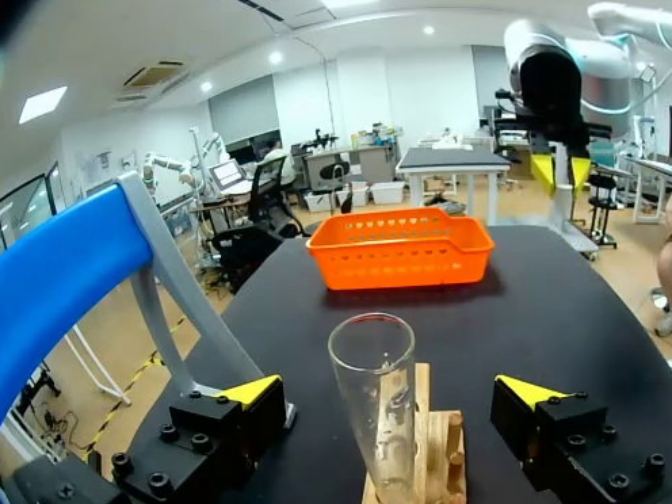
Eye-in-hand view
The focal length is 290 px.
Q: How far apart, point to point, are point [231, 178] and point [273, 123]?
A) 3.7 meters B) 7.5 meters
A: A
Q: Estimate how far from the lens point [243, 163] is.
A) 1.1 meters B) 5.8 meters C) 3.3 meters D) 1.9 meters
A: B
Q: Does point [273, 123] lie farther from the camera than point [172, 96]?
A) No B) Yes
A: B
